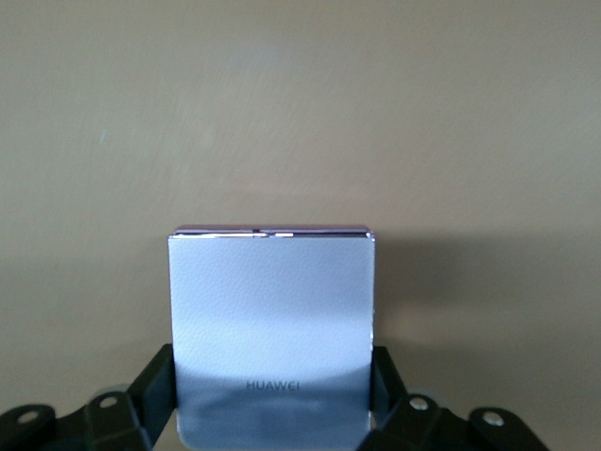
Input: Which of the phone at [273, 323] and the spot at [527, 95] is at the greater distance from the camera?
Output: The spot at [527, 95] sits farther back.
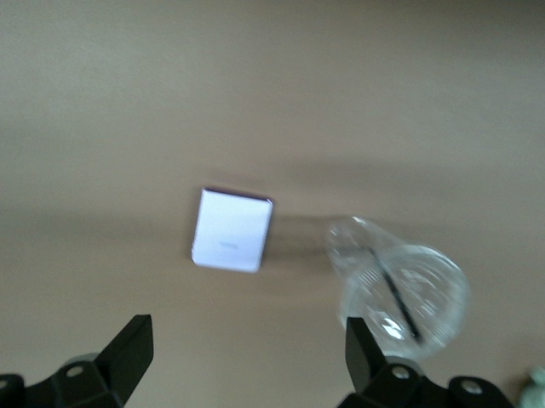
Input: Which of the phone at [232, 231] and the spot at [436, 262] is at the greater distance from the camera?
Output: The phone at [232, 231] sits farther back.
